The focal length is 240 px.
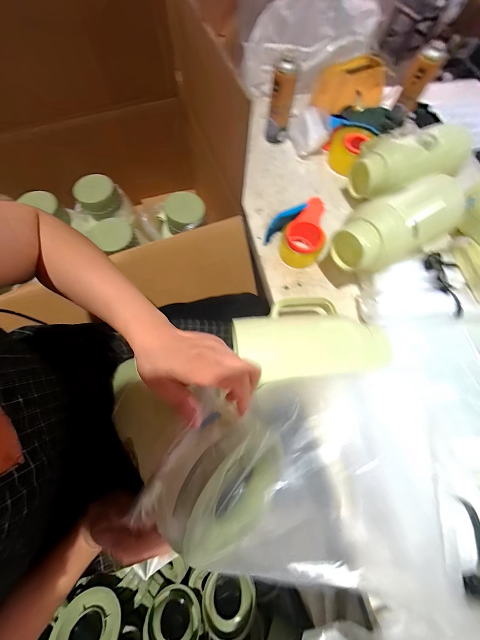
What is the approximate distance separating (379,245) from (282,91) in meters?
0.478

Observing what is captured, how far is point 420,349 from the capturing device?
474mm

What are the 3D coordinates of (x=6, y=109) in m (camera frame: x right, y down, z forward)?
(-0.710, -0.641, 0.722)

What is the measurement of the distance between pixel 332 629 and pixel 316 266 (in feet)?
2.015

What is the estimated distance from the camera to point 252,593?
0.607 m

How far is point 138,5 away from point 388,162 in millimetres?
671

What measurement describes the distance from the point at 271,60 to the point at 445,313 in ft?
2.805

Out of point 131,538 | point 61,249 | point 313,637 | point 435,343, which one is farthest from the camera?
point 435,343

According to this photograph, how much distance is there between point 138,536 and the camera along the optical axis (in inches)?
10.01

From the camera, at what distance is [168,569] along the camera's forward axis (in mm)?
662

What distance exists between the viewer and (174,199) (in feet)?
1.939

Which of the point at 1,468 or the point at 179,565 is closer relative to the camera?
the point at 1,468

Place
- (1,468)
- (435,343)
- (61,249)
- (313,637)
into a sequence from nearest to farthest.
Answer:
(1,468) < (61,249) < (313,637) < (435,343)

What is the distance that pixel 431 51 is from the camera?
59.0cm

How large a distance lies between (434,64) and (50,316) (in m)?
1.100

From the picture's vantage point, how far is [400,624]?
0.323 metres

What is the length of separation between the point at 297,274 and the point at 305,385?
1.060ft

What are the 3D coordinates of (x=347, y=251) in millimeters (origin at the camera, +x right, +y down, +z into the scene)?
(206, -131, 455)

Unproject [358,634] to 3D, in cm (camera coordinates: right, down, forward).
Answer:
(16.2, 43.2, 32.6)

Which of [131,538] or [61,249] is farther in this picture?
[61,249]

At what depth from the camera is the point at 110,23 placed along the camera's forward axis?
1.929 ft

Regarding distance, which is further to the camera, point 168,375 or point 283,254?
point 283,254

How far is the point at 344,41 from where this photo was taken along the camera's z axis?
699 millimetres
